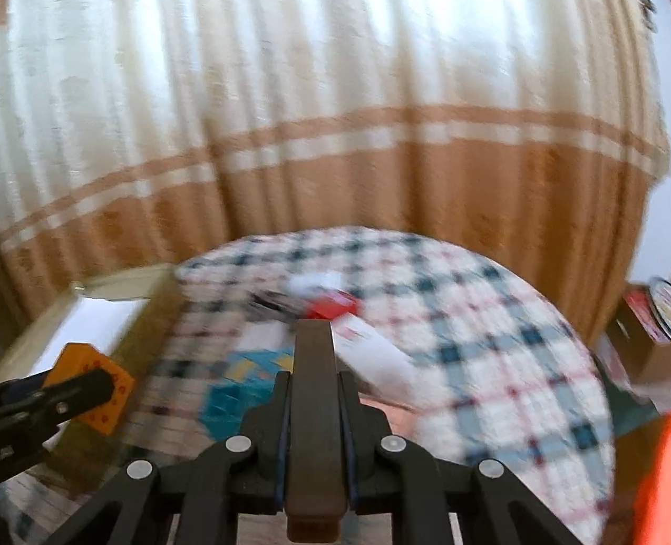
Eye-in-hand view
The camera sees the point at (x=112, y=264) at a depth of 25 inches.
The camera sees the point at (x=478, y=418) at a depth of 8 inches.
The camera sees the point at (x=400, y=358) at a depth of 9 inches.
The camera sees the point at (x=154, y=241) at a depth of 22 inches.
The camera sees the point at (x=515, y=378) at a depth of 8 inches.
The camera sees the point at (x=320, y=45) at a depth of 17 inches.
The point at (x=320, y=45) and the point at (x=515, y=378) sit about 20 inches from each other.
